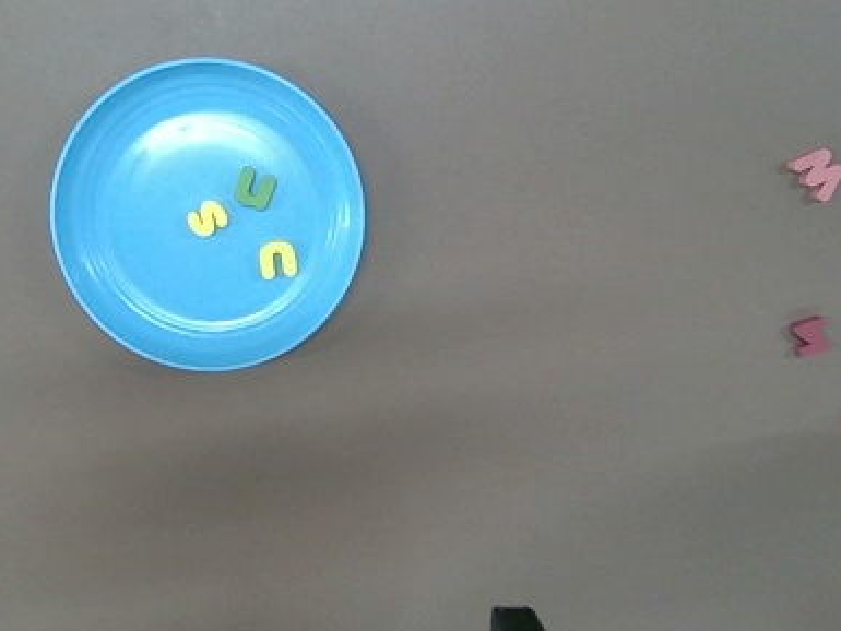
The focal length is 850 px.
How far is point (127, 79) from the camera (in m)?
0.512
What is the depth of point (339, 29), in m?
0.535
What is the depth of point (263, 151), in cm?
54.3
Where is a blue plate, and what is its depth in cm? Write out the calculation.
Position in the image: (105, 287)
Opposite edges: (51, 213), (365, 213)
Apparent size = 365 − 51 = 314 px
True size ≈ 19.7 cm
Depth = focal length × true size ÷ apparent size = 850 × 19.7 ÷ 314 = 53.3 cm
